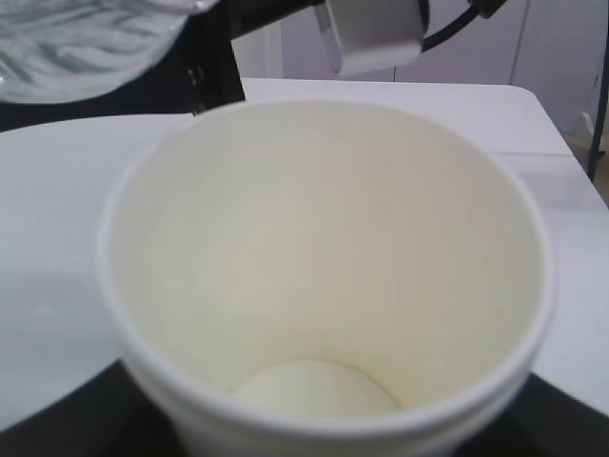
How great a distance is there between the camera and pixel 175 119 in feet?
1.546

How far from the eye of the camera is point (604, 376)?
8.33 inches

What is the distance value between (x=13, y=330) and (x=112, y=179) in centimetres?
15.7

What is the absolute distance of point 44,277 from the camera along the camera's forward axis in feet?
0.908

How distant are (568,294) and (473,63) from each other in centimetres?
132.5

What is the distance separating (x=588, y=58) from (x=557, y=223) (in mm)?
1360

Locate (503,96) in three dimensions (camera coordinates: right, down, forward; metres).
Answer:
(0.213, -0.124, 0.503)

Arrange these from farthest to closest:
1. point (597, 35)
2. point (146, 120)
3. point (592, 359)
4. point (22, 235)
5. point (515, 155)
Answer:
point (597, 35) > point (146, 120) > point (515, 155) > point (22, 235) > point (592, 359)

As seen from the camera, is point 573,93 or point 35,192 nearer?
point 35,192

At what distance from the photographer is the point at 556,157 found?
38.6 cm

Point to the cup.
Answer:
[324, 268]

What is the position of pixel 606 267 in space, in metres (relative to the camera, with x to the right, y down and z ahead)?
(0.174, 0.031, 0.273)

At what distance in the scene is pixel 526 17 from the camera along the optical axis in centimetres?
134.0

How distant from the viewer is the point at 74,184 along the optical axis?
1.206ft

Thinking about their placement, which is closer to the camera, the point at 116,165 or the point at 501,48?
the point at 116,165

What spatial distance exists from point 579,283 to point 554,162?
148mm

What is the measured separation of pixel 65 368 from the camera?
0.222 m

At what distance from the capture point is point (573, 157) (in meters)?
0.383
